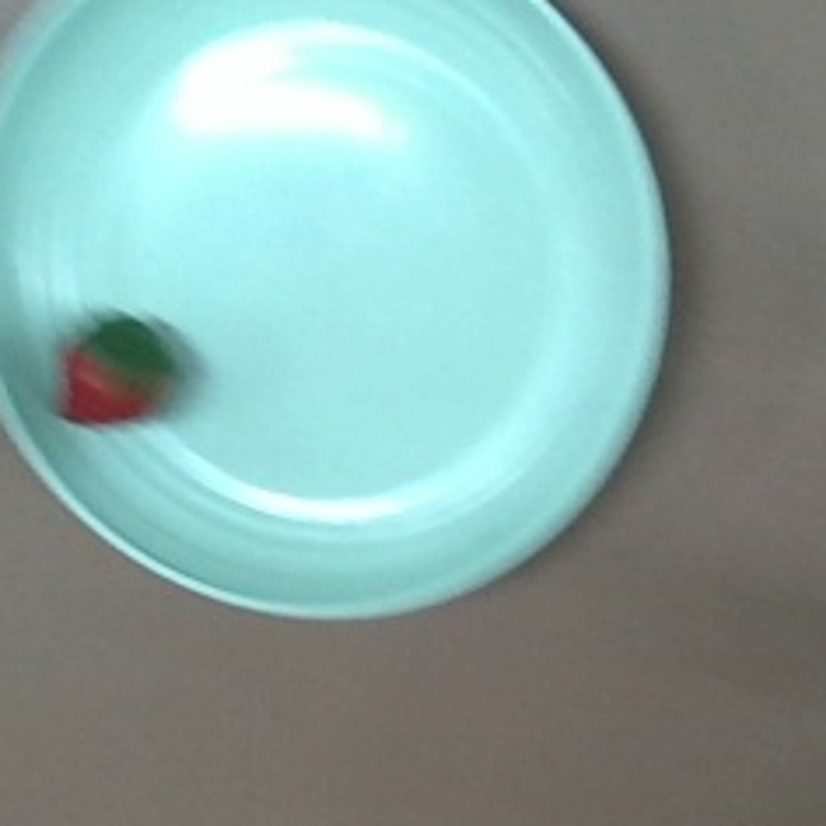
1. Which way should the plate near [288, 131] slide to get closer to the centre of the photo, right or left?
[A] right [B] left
[A] right
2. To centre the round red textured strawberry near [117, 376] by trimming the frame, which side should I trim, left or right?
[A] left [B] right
[B] right
